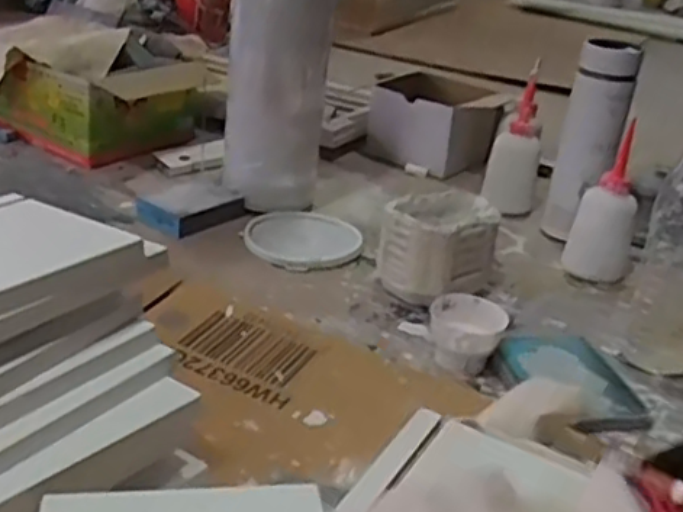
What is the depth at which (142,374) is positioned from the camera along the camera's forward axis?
17.16 inches

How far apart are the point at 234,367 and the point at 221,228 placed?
0.272m

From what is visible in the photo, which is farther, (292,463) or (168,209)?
(168,209)

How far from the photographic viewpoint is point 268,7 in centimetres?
83.7

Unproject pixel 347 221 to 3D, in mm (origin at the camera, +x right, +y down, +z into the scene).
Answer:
(6, -40, 951)

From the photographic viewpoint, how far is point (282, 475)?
555 mm

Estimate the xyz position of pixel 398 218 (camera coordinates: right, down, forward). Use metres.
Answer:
(0.052, -0.035, 0.768)

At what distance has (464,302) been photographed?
2.376 ft

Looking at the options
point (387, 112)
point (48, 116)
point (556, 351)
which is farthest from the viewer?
point (387, 112)

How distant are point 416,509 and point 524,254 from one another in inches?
26.52

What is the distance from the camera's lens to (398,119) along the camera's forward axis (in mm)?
1144

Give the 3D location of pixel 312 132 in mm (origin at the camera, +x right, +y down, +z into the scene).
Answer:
(-33, -138, 927)

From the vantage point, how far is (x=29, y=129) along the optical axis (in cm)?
101.9

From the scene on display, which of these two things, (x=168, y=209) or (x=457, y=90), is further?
(x=457, y=90)

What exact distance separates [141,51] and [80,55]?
8.1 centimetres

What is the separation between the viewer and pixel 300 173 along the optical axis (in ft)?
3.085

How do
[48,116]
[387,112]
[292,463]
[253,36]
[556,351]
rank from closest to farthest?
[292,463] → [556,351] → [253,36] → [48,116] → [387,112]

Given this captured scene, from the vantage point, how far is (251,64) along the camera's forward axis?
875mm

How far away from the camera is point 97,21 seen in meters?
1.099

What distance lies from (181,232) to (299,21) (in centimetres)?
24.8

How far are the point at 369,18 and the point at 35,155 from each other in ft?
3.468

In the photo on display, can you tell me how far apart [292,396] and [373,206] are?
0.411 meters
